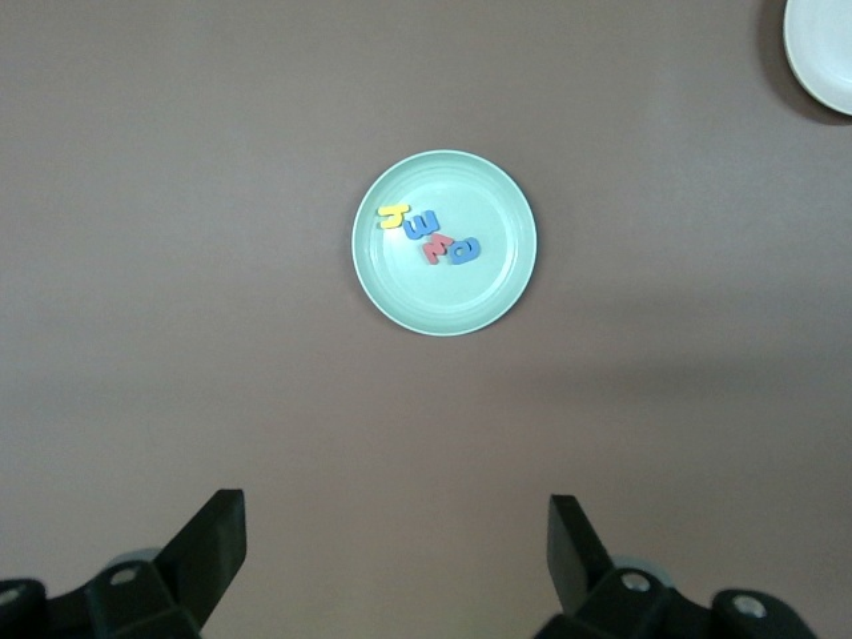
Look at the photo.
the plate at pixel (445, 260) observed depth: 58.1 centimetres.
the plate at pixel (445, 260) physical width: 19.9 centimetres.
